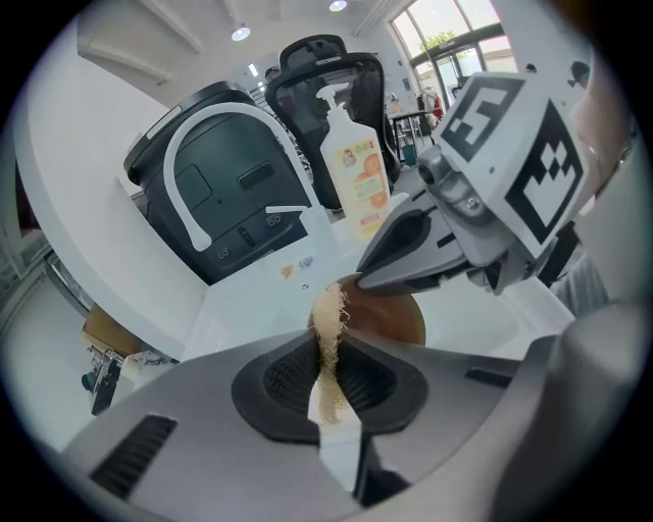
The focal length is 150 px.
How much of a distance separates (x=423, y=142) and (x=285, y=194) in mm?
3427

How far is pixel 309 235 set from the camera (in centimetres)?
32.7

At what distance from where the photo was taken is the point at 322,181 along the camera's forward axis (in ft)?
2.323

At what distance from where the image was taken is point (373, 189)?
272 mm

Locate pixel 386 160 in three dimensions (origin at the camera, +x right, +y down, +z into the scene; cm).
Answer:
(31.6, -48.5, 67.7)

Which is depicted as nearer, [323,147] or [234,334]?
[323,147]

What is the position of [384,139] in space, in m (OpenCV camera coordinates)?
(0.294, -0.572, 0.617)

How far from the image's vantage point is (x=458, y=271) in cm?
8.8

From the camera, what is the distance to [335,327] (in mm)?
92

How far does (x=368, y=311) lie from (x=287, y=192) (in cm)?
49.0

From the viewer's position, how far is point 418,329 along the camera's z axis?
134 millimetres

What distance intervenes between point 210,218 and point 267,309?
14.35 inches

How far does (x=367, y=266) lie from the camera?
5.95 inches

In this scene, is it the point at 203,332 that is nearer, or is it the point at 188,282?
the point at 203,332

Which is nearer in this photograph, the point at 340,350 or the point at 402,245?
the point at 340,350

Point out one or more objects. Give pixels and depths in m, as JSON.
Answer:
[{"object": "bowl", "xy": [393, 317], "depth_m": 0.140}, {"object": "tan sponge", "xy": [329, 326], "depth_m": 0.092}]

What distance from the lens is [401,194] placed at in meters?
0.389

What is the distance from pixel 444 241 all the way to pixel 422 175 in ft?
0.174
